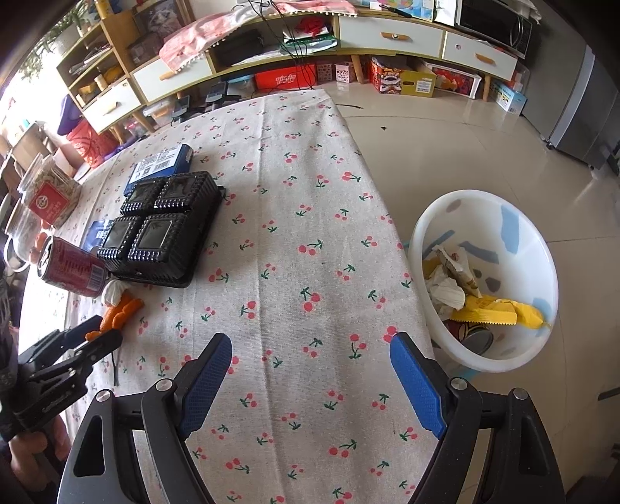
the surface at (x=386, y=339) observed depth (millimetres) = 158
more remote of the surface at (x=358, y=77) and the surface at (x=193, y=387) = surface at (x=358, y=77)
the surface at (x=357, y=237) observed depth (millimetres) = 190
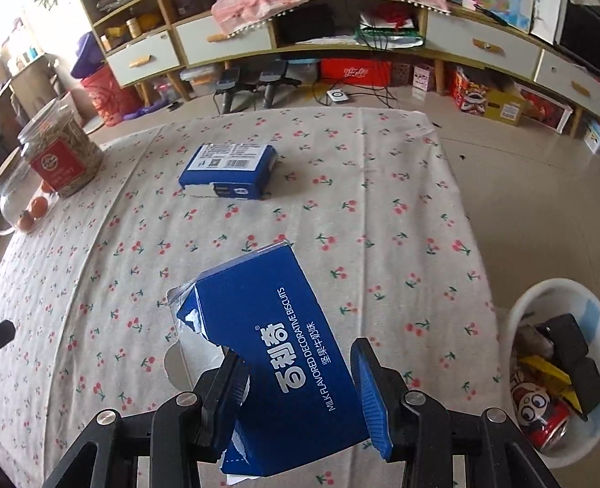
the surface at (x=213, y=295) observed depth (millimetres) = 113
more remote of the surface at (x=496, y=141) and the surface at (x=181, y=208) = surface at (x=496, y=141)
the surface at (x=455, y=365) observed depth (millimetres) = 167
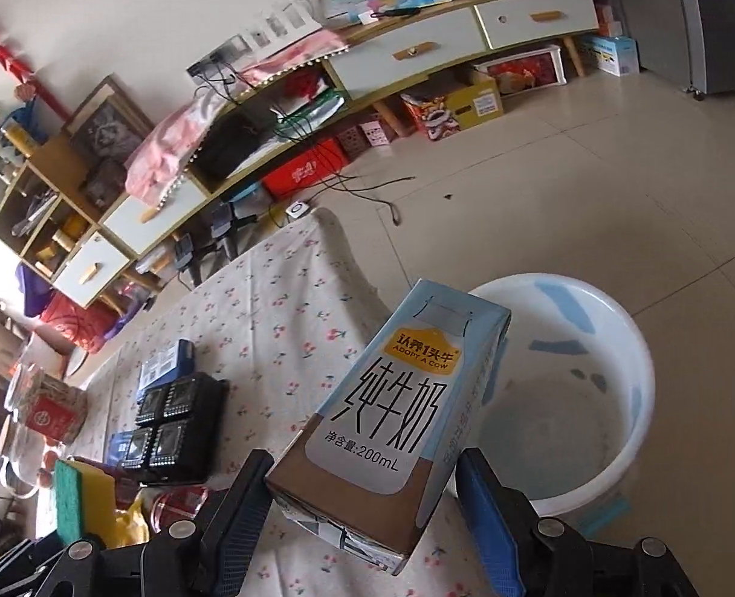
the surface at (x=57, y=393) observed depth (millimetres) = 448
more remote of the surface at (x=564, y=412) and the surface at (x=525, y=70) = surface at (x=525, y=70)
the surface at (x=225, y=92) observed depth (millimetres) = 951
